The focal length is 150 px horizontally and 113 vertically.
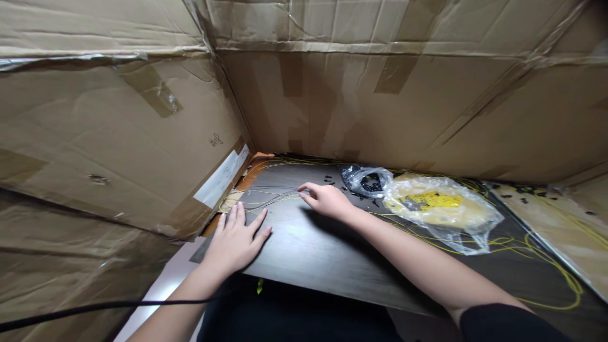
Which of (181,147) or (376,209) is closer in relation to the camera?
(181,147)

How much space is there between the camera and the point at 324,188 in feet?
1.090

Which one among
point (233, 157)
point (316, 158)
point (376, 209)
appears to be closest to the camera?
point (376, 209)

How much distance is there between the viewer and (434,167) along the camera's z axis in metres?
0.510

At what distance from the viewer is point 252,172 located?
55.7cm

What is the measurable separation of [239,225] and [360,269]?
0.928ft

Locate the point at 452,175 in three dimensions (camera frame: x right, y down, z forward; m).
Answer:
(0.512, 0.020, 0.526)

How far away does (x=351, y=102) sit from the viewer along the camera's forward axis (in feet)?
1.272

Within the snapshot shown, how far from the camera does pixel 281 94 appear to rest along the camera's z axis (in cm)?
41.4

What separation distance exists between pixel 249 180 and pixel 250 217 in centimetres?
20.0

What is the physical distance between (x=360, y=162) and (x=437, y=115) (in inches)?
10.91

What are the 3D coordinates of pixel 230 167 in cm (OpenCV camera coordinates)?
(-22.9, -1.4, 44.4)

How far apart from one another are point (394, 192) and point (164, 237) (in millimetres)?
562

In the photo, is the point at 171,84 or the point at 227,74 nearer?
the point at 171,84

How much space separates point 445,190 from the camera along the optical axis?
0.438 meters

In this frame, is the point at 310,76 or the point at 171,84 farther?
the point at 310,76

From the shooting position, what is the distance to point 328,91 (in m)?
0.380

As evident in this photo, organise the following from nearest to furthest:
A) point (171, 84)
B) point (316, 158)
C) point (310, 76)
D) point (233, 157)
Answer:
point (171, 84) → point (310, 76) → point (233, 157) → point (316, 158)

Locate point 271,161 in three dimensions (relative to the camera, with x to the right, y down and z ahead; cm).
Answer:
(-14.0, -4.9, 59.1)

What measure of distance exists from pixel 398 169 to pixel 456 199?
0.638 ft

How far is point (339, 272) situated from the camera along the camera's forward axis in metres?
0.286

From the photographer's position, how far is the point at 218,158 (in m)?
0.388

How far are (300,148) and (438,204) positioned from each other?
0.505 metres
